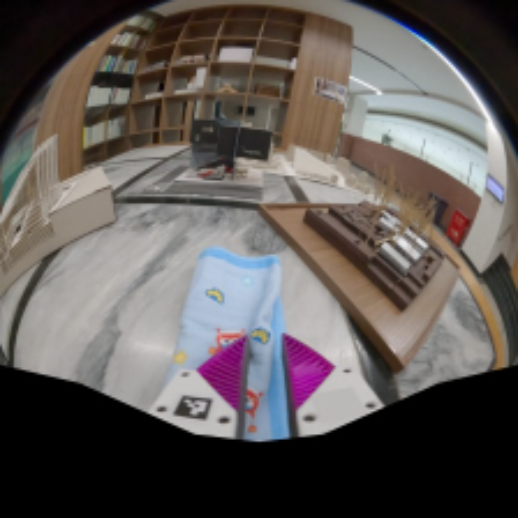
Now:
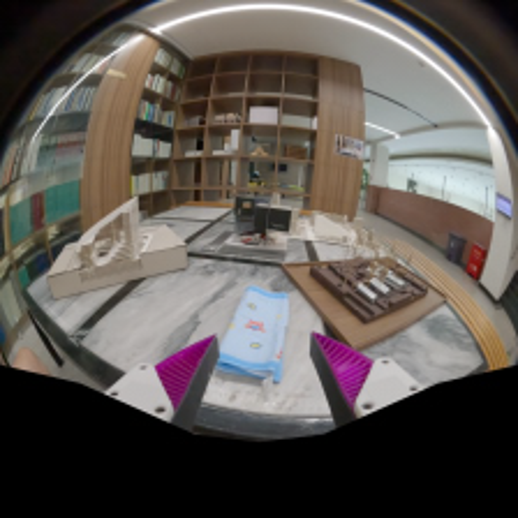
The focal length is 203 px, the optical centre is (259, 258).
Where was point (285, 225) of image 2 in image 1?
[263, 151]
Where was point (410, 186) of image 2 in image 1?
[385, 140]
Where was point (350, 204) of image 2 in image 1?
[326, 146]
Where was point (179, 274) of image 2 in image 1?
[103, 232]
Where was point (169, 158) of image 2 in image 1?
[127, 103]
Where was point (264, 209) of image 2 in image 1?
[233, 128]
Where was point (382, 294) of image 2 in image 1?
[413, 263]
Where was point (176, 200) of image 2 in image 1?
[133, 145]
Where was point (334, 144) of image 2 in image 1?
[313, 85]
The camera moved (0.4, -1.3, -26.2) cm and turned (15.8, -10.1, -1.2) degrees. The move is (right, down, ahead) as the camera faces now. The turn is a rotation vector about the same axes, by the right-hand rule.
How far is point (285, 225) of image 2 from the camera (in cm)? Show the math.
Same point in image 1: (263, 151)
Lens distortion: too large to triangulate
Estimated depth ≈ 84.6 cm
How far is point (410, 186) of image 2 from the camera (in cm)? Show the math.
Same point in image 1: (385, 140)
Lens distortion: too large to triangulate
Estimated depth ≈ 485.1 cm
